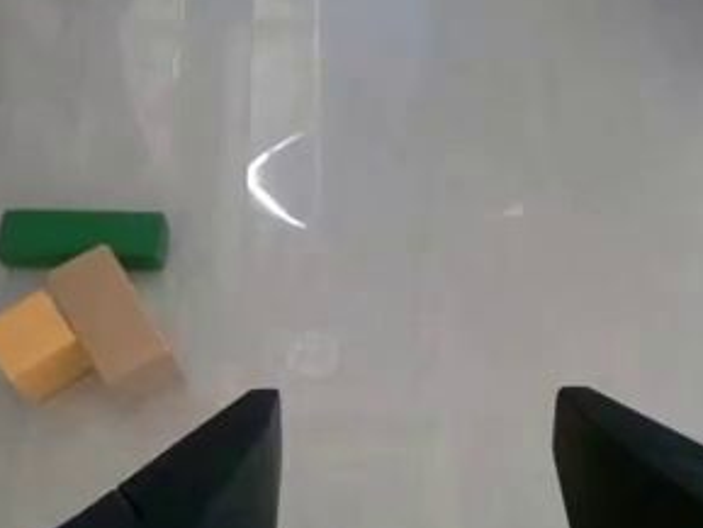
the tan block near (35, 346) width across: 3.0cm
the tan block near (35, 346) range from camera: 31.3cm
